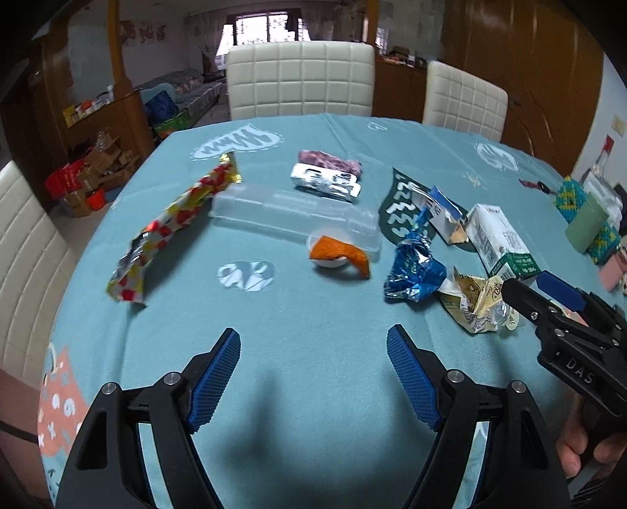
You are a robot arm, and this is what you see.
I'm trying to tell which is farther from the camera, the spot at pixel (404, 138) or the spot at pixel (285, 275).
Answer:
The spot at pixel (404, 138), by depth.
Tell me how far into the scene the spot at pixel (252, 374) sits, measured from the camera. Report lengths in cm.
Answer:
Estimated at 15.1 centimeters.
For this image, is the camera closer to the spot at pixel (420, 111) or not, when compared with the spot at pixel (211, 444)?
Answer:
no
